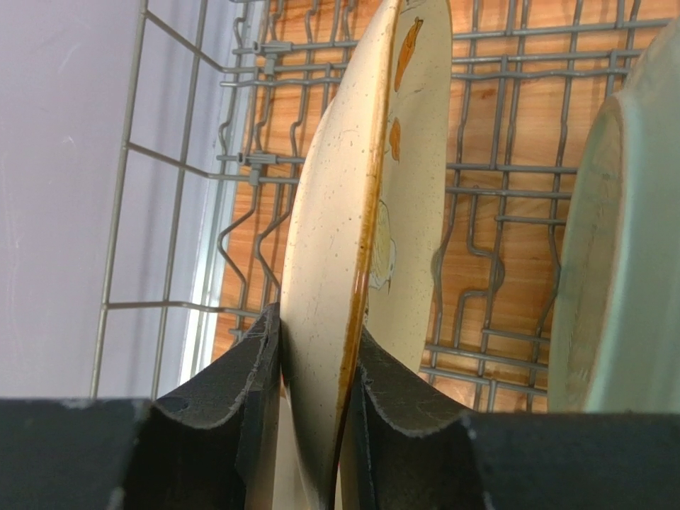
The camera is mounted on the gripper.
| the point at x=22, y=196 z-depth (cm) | 25.7 |
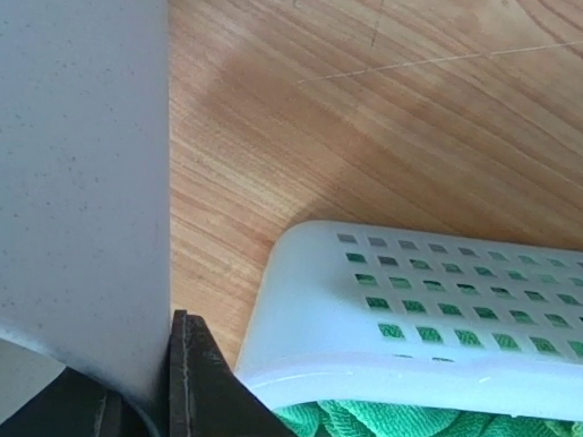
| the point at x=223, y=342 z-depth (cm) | 31.3 |
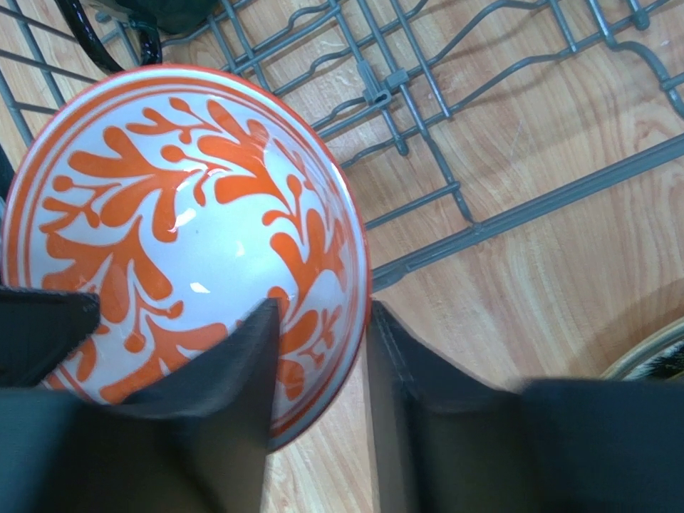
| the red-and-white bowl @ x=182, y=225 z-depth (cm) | 16.7 |
